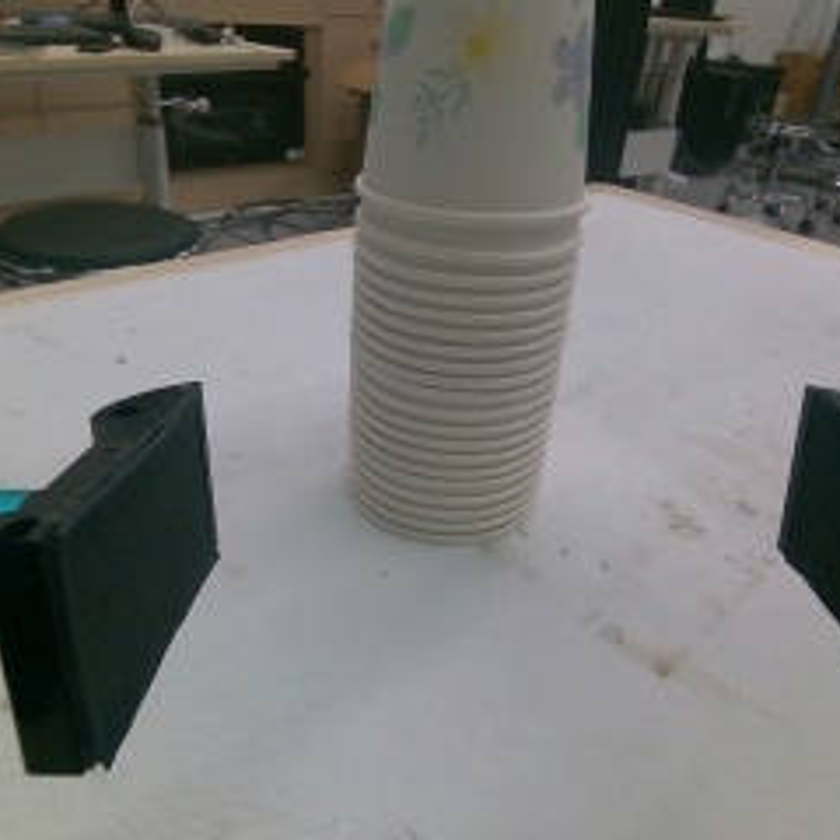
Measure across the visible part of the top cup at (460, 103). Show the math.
Real size ~ 5.8 cm
Opposite edges: (375, 99), (584, 109)
Size in the image = sqrt((584 - 375)**2 + (109 - 99)**2) = 209 px
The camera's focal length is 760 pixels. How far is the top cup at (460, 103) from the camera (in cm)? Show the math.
Distance from the camera = focal length * real size / size in the image = 760 * 5.8 / 209 = 21.1 cm
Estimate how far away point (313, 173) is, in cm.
290.5
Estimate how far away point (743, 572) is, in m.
0.261
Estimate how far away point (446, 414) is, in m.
0.237
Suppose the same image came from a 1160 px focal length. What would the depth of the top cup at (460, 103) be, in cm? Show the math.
Distance from the camera = focal length * real size / size in the image = 1160 * 5.8 / 209 = 32.2 cm
